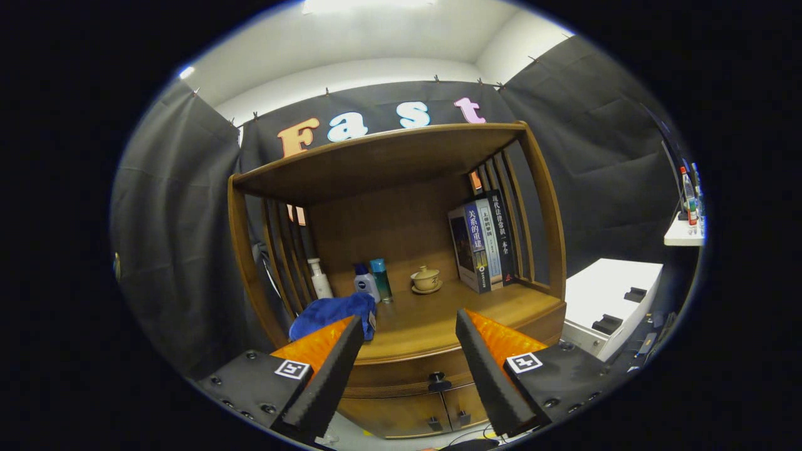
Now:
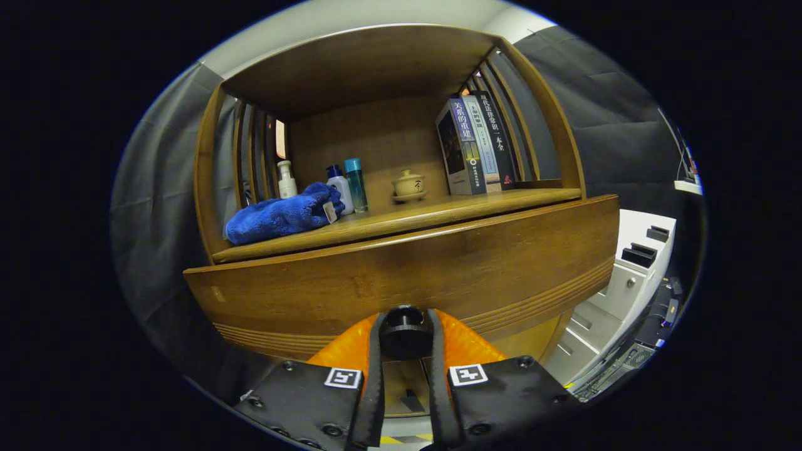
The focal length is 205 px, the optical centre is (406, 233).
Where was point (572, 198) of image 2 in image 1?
[553, 309]
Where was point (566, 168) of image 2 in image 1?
[554, 279]
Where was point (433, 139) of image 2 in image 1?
[446, 230]
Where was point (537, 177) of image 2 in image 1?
[532, 281]
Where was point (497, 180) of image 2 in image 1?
[500, 280]
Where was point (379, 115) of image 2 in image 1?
[395, 205]
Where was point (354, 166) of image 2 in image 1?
[380, 267]
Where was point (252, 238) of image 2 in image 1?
hidden
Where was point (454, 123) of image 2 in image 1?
[467, 231]
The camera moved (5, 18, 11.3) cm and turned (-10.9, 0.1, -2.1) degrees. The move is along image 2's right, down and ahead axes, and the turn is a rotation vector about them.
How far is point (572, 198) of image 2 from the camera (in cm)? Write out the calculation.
In image 1: (553, 309)
Lens distortion: too large to triangulate
Depth: about 21.6 cm
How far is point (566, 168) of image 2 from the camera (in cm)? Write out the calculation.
In image 1: (554, 279)
Lens distortion: too large to triangulate
Depth: about 22.6 cm
